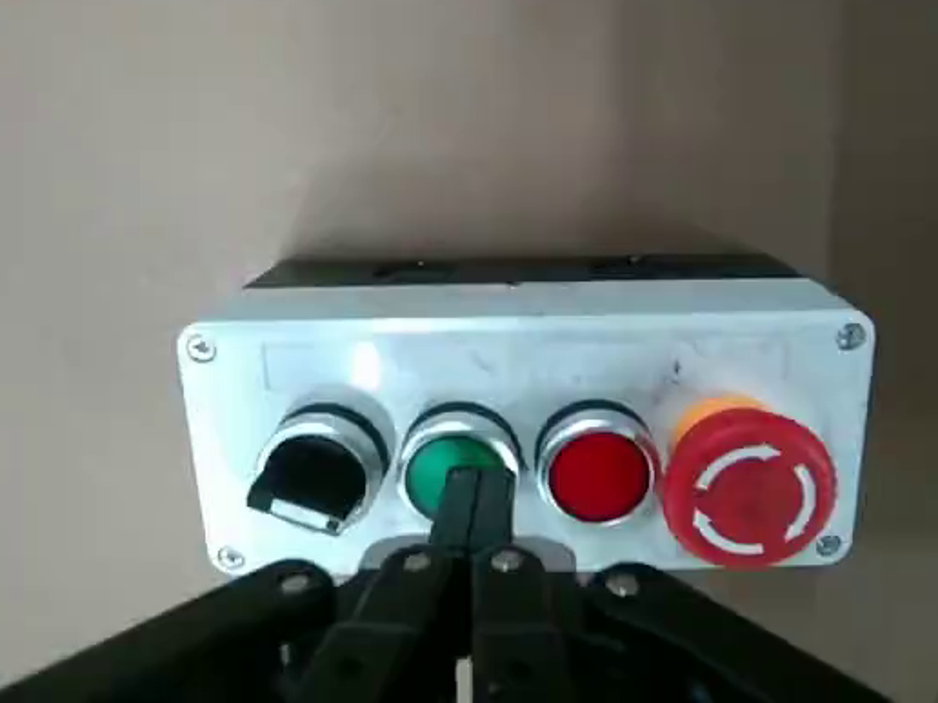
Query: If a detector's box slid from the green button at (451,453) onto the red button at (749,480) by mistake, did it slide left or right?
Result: right
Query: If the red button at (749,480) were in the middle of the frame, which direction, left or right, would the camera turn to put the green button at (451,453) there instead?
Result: left
